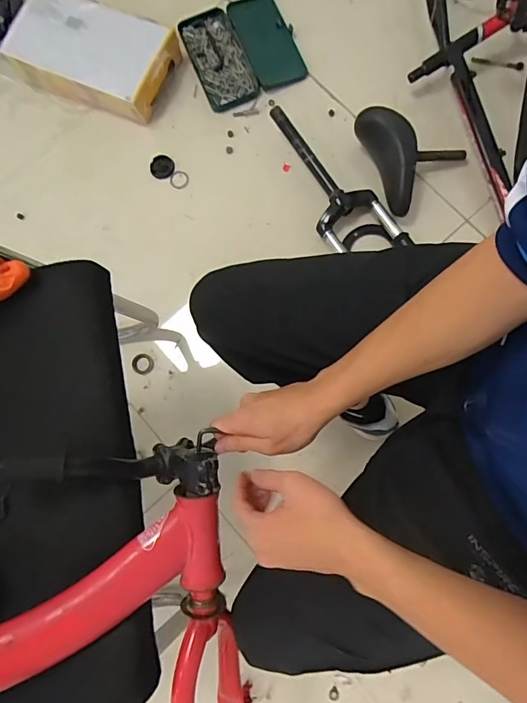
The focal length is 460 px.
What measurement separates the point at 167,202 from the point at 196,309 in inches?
23.47

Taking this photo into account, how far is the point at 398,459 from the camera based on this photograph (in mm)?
503

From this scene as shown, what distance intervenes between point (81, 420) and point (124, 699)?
0.289 m

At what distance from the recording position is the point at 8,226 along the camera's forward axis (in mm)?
1054

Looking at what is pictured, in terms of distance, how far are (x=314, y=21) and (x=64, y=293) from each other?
1078 mm

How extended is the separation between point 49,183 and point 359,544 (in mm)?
1059

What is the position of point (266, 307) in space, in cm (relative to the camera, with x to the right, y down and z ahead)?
(0.4, -4.7, 48.8)

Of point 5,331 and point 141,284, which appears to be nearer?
point 5,331

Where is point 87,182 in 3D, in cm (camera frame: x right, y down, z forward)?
(-40.1, -38.7, 105.5)

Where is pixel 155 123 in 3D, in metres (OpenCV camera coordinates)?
(-0.245, -0.520, 1.047)

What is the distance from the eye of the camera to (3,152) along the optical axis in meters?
1.090

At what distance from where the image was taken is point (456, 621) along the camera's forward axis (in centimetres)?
31.3

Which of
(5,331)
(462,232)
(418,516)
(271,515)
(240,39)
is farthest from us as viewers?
(240,39)

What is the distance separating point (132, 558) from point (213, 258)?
715mm

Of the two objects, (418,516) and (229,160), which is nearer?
(418,516)

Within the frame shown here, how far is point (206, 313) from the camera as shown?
0.512 meters

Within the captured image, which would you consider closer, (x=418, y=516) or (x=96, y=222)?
(x=418, y=516)

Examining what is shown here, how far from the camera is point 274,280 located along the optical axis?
0.492 m

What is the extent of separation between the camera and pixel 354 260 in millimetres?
487

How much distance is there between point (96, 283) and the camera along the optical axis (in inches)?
21.63

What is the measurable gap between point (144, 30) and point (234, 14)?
21.8 cm

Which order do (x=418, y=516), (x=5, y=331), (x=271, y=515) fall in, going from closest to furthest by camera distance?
(x=271, y=515) < (x=418, y=516) < (x=5, y=331)

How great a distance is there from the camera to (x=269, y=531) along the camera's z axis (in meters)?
0.378
